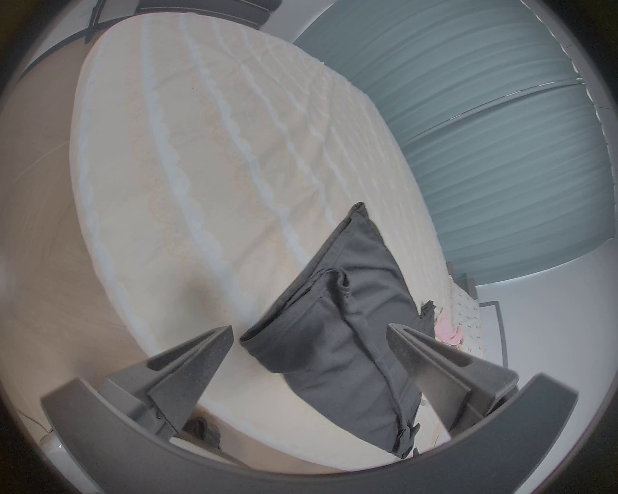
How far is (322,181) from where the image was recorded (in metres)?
0.231

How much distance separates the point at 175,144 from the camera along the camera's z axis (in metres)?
0.105

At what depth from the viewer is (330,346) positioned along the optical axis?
16.1 cm

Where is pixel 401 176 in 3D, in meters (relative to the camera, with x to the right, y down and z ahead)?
(0.418, -0.317, 0.656)

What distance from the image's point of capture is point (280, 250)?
0.158m

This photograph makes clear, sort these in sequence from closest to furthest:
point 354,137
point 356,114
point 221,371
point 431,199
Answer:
point 221,371
point 354,137
point 356,114
point 431,199

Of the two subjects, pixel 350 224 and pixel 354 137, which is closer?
pixel 350 224

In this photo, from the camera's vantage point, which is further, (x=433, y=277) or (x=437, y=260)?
(x=437, y=260)

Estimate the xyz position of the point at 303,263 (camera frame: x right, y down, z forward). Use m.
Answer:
(-0.005, 0.017, 0.174)

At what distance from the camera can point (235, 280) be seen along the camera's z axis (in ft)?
0.402

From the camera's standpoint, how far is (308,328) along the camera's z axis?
0.149m

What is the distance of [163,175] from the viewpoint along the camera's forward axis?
0.098 meters

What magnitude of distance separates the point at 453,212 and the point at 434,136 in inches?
27.84

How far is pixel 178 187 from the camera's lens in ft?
0.345

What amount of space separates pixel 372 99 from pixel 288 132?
5.308 feet

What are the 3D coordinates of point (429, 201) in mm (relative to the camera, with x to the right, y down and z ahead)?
(1150, -432, 1337)

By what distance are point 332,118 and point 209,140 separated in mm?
319

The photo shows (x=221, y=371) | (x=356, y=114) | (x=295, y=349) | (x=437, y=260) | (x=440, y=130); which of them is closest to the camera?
(x=221, y=371)

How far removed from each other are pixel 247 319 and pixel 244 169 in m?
0.138

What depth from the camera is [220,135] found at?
0.452 feet

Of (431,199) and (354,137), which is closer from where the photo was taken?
(354,137)

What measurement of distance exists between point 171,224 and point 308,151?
0.203m

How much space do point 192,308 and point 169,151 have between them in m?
0.127
